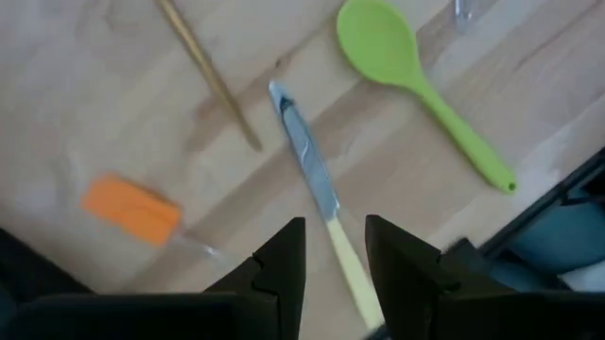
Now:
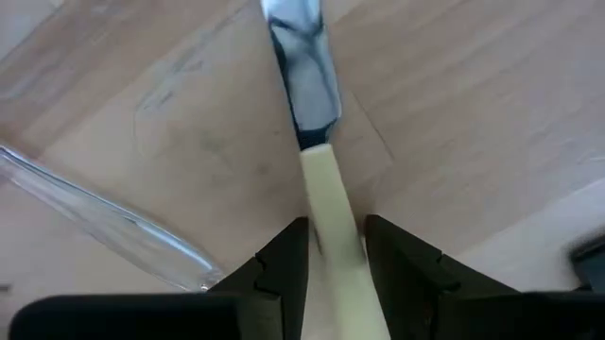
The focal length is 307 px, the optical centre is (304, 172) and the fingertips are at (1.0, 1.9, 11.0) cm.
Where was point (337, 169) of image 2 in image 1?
[346, 237]
